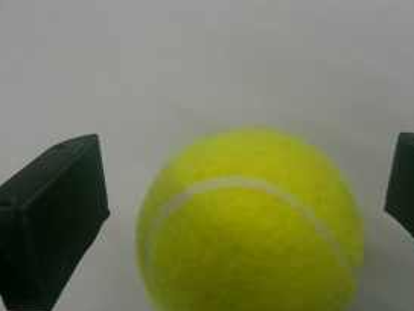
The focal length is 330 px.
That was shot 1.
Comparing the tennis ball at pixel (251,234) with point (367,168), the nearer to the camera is the tennis ball at pixel (251,234).
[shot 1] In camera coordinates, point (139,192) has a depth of 15.4 cm.
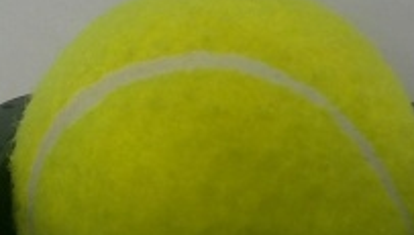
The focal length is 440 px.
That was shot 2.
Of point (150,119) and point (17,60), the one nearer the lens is point (150,119).
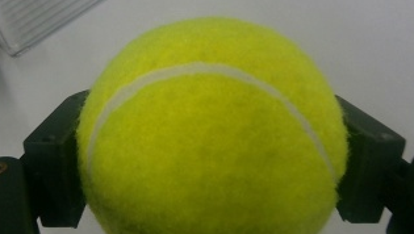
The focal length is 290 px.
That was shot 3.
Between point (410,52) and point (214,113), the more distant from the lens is point (410,52).
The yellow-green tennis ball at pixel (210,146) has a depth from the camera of 6.0 cm.
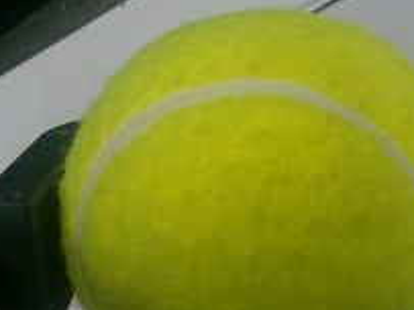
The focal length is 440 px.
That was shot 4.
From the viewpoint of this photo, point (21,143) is 22.5 cm away.
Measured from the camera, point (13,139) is 22.7 cm away.
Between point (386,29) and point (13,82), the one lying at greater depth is point (13,82).
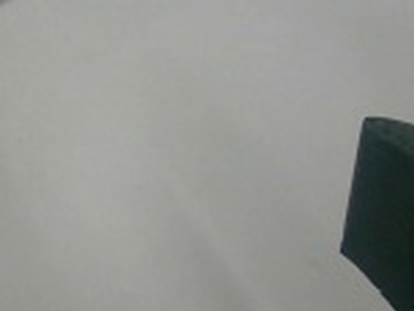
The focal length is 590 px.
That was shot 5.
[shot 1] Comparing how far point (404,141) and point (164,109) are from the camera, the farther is point (164,109).
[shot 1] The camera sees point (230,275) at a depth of 7.1 cm.
